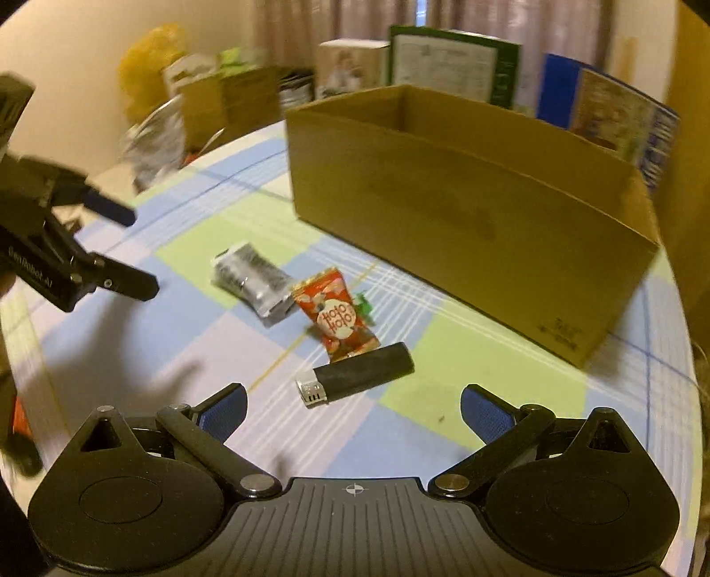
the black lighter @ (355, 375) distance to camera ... 22.0 centimeters.
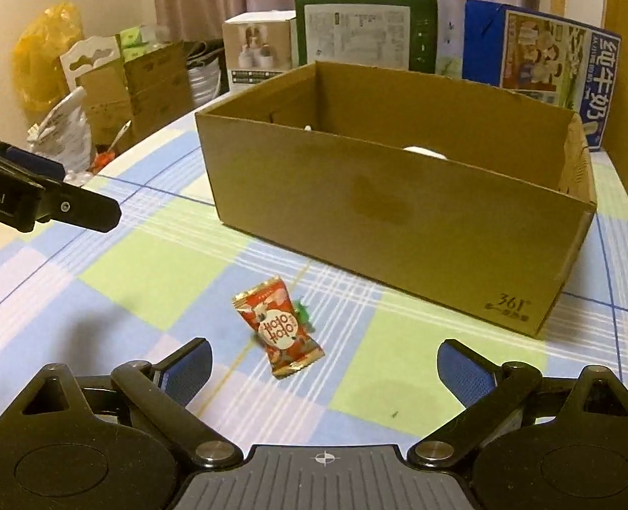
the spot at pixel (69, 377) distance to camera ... 7.2 centimeters.
